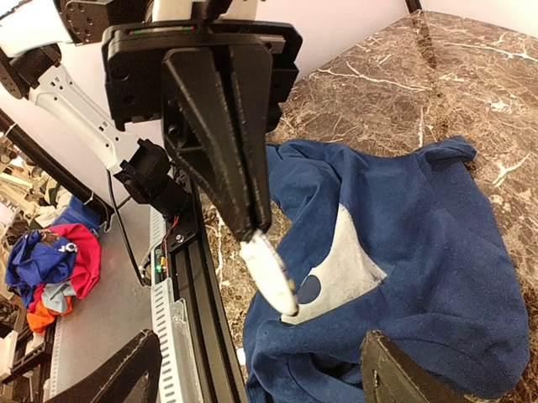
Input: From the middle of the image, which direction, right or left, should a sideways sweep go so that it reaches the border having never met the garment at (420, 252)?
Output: left
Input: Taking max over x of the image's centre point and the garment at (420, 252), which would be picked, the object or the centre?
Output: the object
